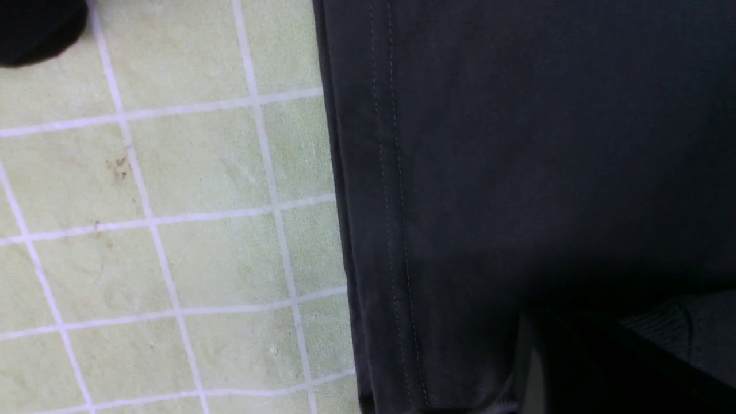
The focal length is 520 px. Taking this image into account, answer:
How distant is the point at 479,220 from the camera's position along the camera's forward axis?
0.634ft

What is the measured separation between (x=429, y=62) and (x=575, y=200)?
0.074 m

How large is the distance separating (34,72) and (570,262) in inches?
7.91

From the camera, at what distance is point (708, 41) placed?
172 mm

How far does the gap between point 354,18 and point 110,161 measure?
0.326ft

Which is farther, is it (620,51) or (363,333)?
(363,333)

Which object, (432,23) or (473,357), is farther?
(473,357)

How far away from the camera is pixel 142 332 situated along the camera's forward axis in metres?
0.209

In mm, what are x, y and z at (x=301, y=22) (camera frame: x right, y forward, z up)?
(-23, 172, 63)

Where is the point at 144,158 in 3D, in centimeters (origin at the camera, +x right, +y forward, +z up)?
(-8.0, 18.5, 2.0)

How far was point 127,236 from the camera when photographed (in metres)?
0.195

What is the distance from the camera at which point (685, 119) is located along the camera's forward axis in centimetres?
18.2

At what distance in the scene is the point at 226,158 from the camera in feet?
0.610

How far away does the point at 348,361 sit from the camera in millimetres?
217

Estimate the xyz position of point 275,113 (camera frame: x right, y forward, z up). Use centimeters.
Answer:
(-3.3, 18.2, 3.5)

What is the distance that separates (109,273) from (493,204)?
148 mm

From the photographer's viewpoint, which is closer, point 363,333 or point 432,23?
point 432,23

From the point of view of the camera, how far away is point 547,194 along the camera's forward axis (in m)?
0.190

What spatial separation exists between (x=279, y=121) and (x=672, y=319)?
0.155 m

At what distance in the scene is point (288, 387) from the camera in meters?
0.220

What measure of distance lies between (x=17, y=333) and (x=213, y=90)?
12.9 centimetres
